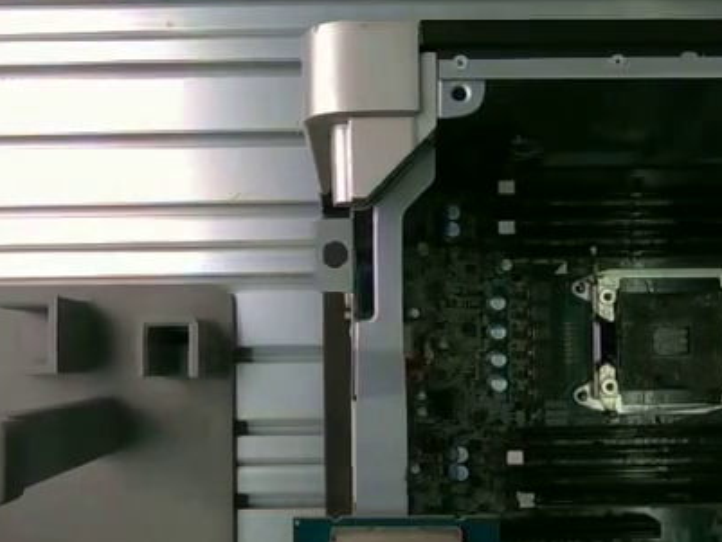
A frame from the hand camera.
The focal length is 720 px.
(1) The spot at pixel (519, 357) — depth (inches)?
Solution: 14.5 inches
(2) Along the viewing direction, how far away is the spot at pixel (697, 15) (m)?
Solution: 0.407 metres
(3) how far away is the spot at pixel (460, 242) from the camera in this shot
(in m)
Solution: 0.374 metres
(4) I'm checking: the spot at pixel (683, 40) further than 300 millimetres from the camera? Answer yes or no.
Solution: No
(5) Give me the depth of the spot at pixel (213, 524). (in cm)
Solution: 37.2 centimetres
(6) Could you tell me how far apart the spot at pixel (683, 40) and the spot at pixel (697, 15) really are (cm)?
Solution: 20.6 centimetres
